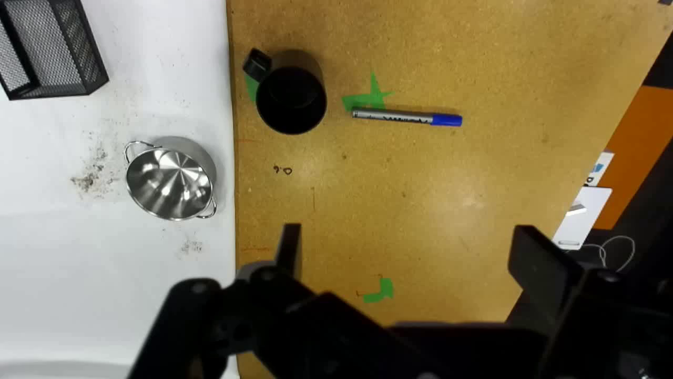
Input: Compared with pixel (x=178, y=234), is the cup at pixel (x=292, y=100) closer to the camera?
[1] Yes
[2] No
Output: 1
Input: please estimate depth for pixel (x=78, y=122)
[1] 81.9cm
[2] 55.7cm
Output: 2
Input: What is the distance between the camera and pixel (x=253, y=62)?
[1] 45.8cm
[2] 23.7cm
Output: 1
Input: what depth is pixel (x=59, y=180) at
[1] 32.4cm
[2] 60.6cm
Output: 2
